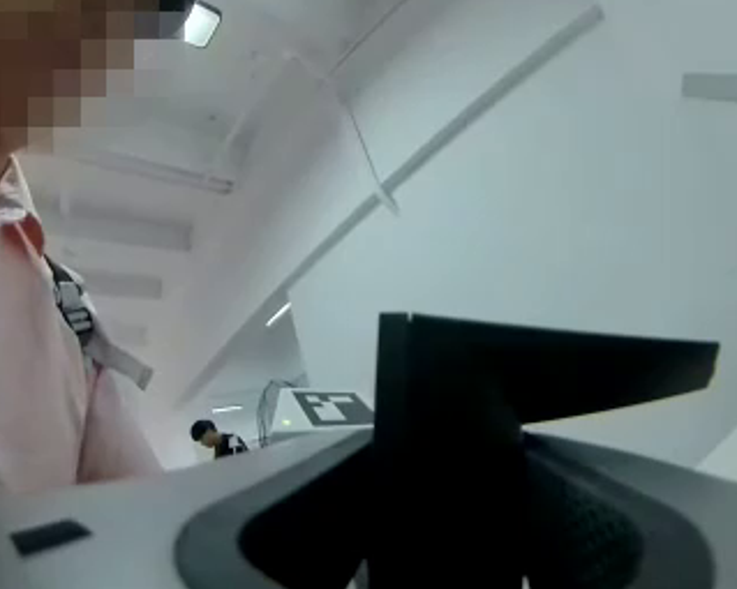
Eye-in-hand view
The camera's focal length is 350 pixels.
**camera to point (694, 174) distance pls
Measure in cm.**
I'd say 73.5cm.

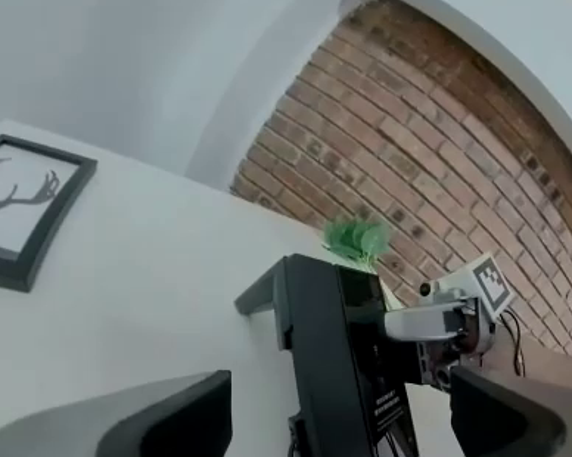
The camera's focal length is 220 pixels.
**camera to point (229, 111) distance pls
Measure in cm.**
I'd say 61.5cm.

